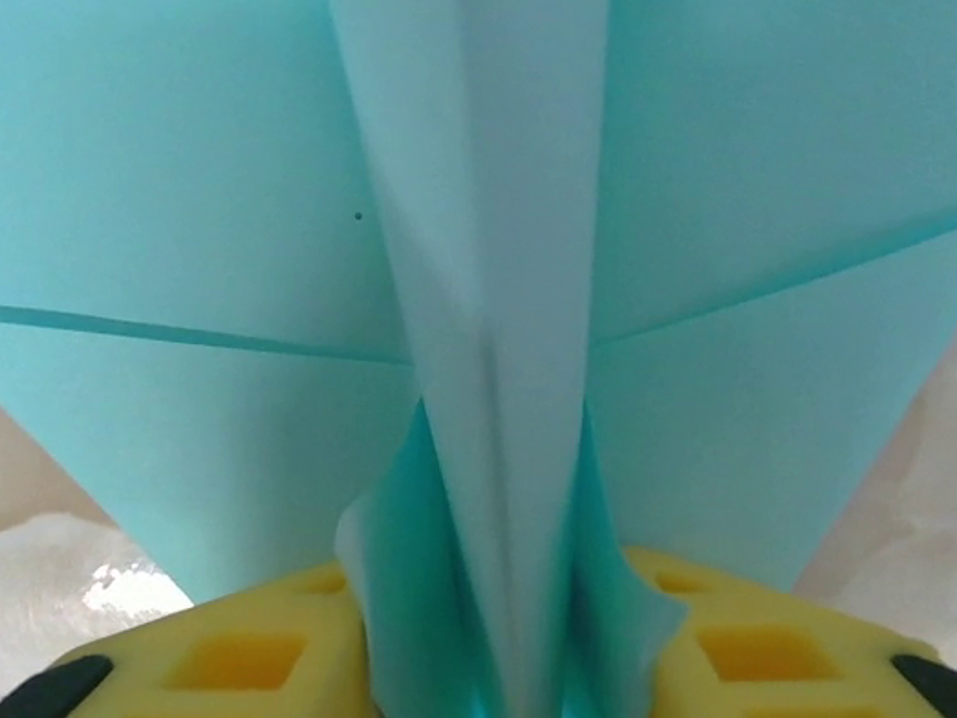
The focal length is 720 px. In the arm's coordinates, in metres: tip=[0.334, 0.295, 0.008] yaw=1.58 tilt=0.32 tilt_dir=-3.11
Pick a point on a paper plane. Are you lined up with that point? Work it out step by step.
Paper plane: pixel (498, 191)
Where the gripper would land: (502, 580)
Gap right in the image ≈ -0.001 m
Gap up in the image ≈ 0.050 m
Image right, in the arm's axes = (cos(yaw), sin(yaw)) = (cos(1.58), sin(1.58)) = (-0.009, 1.000)
Image up, in the arm's axes = (-sin(yaw), cos(yaw)) = (-1.000, -0.009)
Move = gap right × image right + gap up × image up = -0.001 × (-0.009, 1.000) + 0.050 × (-1.000, -0.009) = (-0.050, -0.001) m
New position = tip + move = (0.334, 0.295) + (-0.050, -0.001) = (0.284, 0.294) m
Distance to move = √((-0.050)² + (-0.001)²) = 0.050 m
Lined up (within 0.02 m)? 0.050 ≥ 0.02, so no
